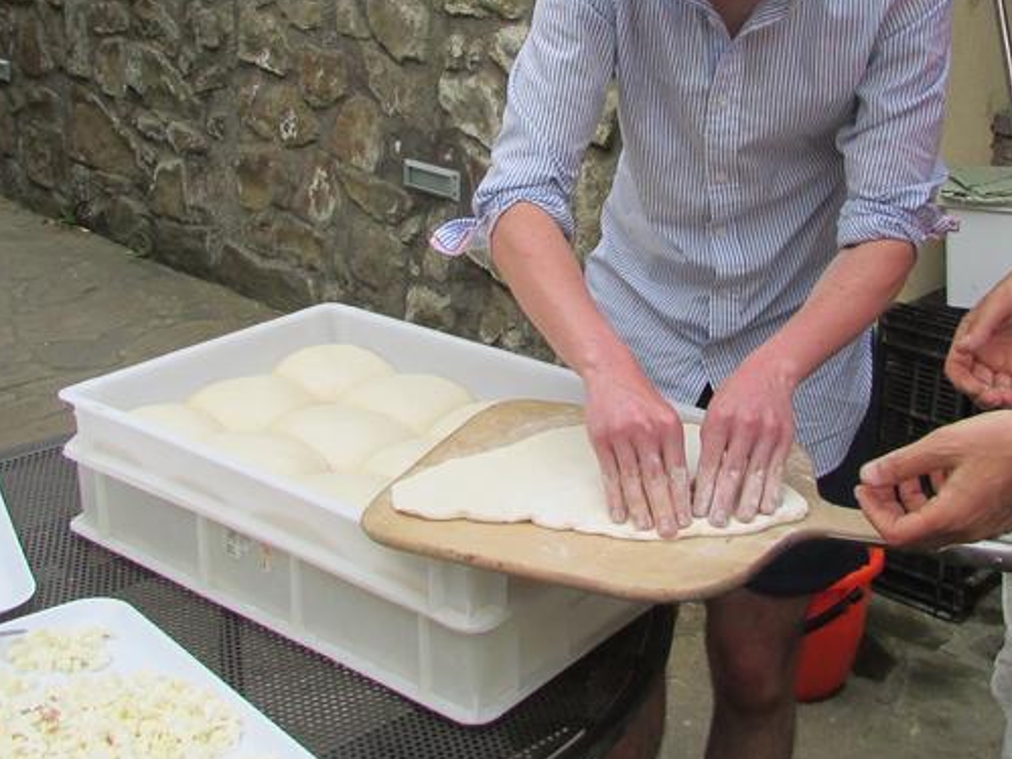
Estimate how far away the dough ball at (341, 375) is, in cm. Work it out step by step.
Edge pixels: (273, 370), (394, 370)
Actual span ≈ 14.9 cm
Span in pixels = 394 − 273 = 121 px
Focal length ≈ 1370 px
Depth = focal length × actual span ÷ span in pixels = 1370 × 14.9 ÷ 121 = 168.7 cm
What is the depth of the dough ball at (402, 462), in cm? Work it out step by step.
Edge pixels: (369, 477), (430, 443)
Actual span ≈ 7.5 cm
Span in pixels = √((430 − 369)² + (477 − 443)²) = 70 px
Depth = focal length × actual span ÷ span in pixels = 1370 × 7.5 ÷ 70 = 146.8 cm
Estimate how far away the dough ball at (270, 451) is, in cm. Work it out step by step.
Edge pixels: (217, 434), (327, 469)
Actual span ≈ 12.2 cm
Span in pixels = √((327 − 217)² + (469 − 434)²) = 115 px
Depth = focal length × actual span ÷ span in pixels = 1370 × 12.2 ÷ 115 = 145.3 cm
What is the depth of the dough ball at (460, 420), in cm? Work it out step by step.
Edge pixels: (433, 442), (495, 401)
Actual span ≈ 8.5 cm
Span in pixels = √((495 − 433)² + (442 − 401)²) = 74 px
Depth = focal length × actual span ÷ span in pixels = 1370 × 8.5 ÷ 74 = 157.4 cm
